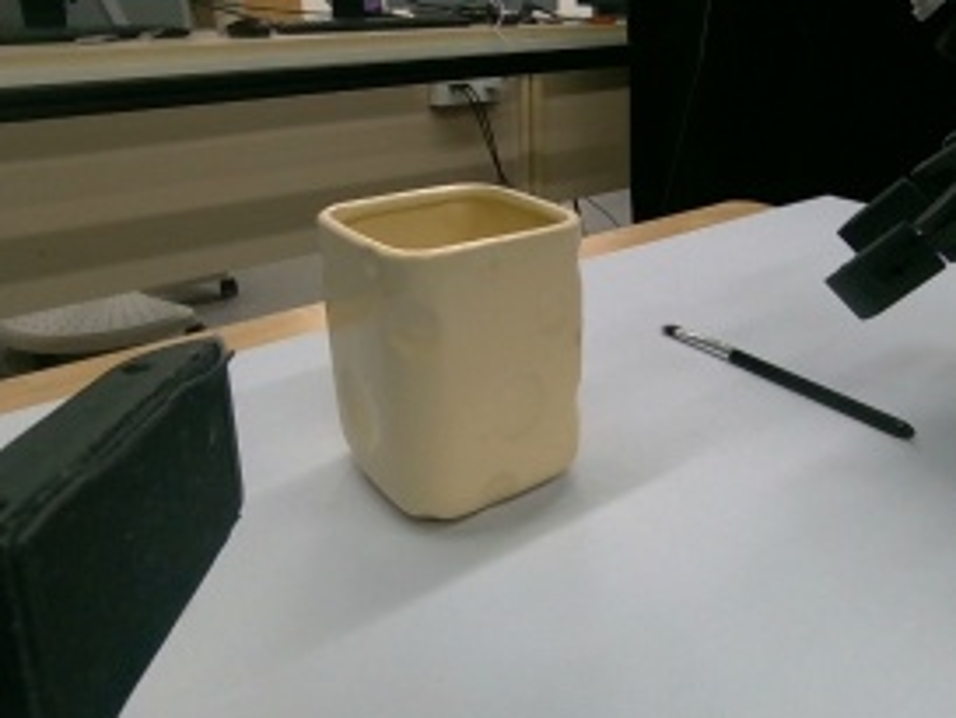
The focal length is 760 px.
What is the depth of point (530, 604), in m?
0.247
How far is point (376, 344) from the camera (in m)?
0.260
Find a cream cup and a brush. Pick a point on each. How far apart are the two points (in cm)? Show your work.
Cream cup: at (453, 348), depth ~ 25.2 cm
Brush: at (789, 380), depth ~ 38.0 cm
Difference across the image ~ 15.9 cm
Depth difference = 38.0 - 25.2 = 12.8 cm
Distance = sqrt(difference across the image**2 + depth difference**2) = sqrt(15.9**2 + 12.8**2) = 20.4 cm
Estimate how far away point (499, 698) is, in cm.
21.3
